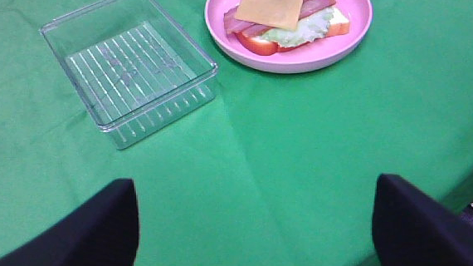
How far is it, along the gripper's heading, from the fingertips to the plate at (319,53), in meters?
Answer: Roughly 0.385 meters
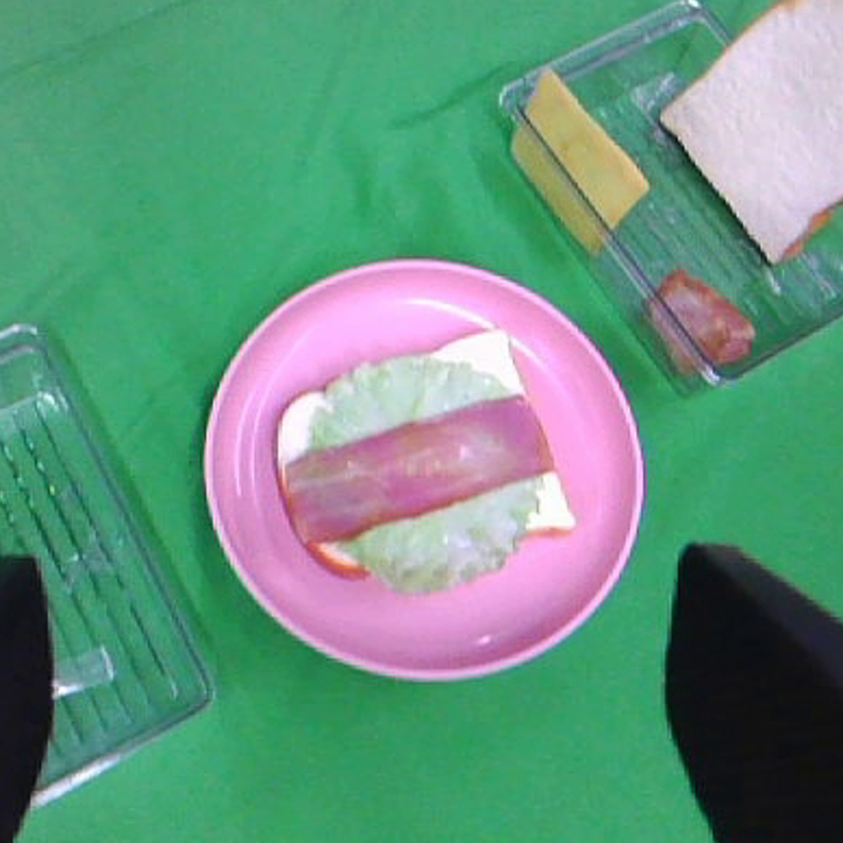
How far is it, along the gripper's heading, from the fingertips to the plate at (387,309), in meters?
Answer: Roughly 0.421 meters
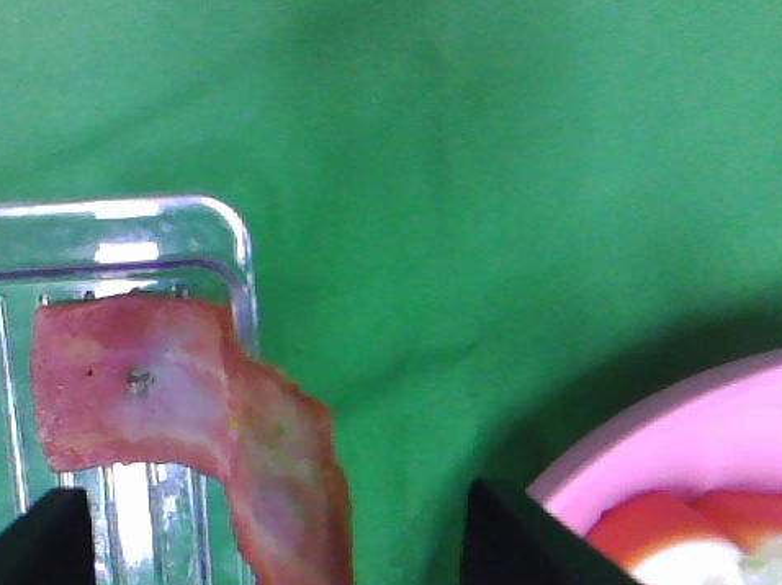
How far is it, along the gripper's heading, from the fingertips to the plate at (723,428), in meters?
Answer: Roughly 0.073 meters
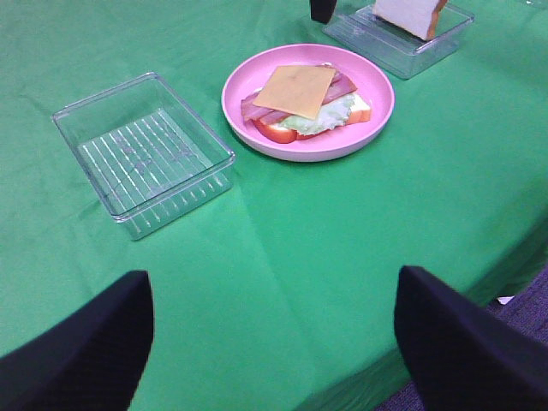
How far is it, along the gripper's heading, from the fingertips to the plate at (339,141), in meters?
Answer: Roughly 0.385 meters
